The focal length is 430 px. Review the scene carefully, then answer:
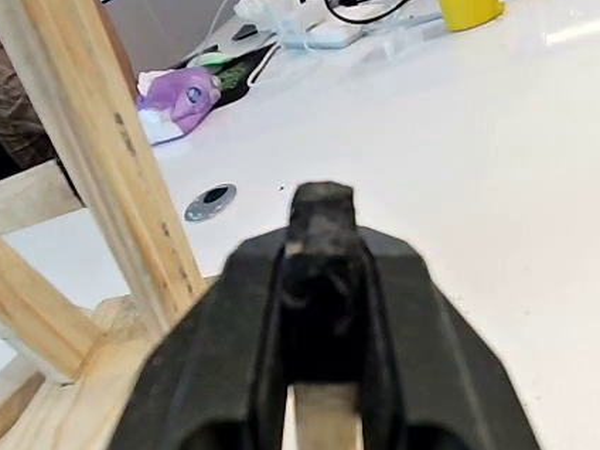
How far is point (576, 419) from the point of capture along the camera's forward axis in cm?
15.5

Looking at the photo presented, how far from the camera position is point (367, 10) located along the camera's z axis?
0.719 meters

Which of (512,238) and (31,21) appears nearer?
(31,21)

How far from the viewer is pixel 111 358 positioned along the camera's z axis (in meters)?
0.269

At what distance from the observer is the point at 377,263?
0.079 metres

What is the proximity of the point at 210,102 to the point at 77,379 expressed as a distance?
519 millimetres

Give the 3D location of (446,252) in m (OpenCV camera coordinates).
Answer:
(0.084, 0.016, 0.245)

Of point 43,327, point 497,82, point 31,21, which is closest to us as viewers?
point 31,21

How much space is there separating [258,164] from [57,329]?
25.1 cm

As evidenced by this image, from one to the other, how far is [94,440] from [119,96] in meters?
0.172

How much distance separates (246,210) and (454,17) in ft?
1.115

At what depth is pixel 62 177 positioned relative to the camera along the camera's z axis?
19.2 cm

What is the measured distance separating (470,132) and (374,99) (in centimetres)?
15.2

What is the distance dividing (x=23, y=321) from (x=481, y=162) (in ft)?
0.996

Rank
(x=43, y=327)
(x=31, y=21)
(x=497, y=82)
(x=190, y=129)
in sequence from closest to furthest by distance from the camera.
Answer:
(x=31, y=21), (x=43, y=327), (x=497, y=82), (x=190, y=129)

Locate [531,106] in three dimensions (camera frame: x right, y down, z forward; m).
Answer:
(0.174, -0.089, 0.320)

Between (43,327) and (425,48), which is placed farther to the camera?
(425,48)

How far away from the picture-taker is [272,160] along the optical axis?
1.480ft

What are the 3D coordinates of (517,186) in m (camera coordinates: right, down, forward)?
(0.133, -0.024, 0.261)

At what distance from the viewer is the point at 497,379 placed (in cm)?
6.2

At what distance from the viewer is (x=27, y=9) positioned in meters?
0.142

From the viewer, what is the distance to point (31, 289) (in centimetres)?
25.8
